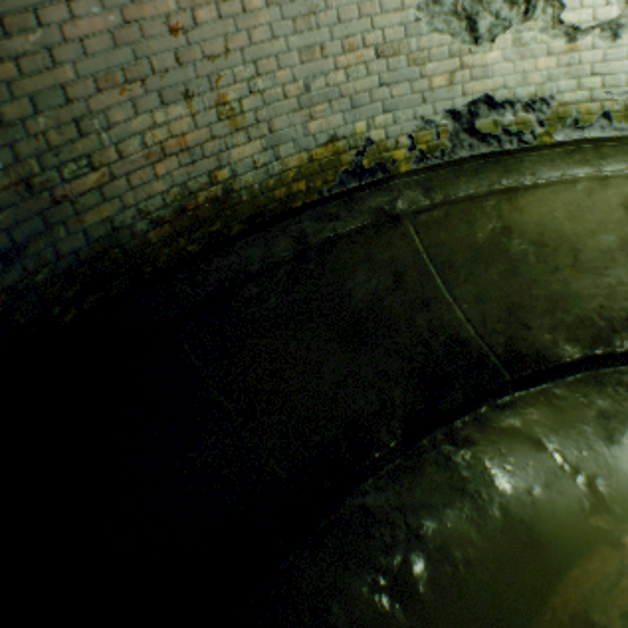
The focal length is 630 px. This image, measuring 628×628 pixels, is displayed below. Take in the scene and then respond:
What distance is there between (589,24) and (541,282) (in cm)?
171

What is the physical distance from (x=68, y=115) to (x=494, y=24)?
103 inches

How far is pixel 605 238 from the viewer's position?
159 inches

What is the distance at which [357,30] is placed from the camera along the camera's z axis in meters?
3.68

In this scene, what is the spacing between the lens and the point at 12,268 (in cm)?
322

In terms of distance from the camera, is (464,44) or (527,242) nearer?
(464,44)

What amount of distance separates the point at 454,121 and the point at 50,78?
2529 mm

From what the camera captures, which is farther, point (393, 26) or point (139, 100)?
point (393, 26)

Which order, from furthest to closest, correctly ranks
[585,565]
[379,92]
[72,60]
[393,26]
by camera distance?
[379,92], [393,26], [72,60], [585,565]

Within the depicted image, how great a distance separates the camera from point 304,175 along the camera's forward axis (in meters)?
4.09

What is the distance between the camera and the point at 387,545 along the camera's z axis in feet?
9.84

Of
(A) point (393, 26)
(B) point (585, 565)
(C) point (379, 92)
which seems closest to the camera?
(B) point (585, 565)

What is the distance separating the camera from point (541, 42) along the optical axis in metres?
3.84

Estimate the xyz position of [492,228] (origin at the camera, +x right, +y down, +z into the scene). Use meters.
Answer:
(1.23, -0.60, 4.21)

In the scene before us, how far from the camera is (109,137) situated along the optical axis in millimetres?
3297

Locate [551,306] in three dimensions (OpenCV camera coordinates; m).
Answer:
(1.45, -0.07, 3.78)

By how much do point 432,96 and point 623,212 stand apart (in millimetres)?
1513

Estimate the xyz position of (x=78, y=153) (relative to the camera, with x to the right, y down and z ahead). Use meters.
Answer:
(-1.18, -0.84, 3.23)

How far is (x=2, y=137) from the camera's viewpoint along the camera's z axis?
296 centimetres

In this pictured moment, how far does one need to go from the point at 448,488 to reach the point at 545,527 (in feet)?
1.53

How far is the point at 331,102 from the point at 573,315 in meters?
1.98

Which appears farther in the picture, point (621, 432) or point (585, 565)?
point (621, 432)

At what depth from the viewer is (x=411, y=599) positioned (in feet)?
9.18
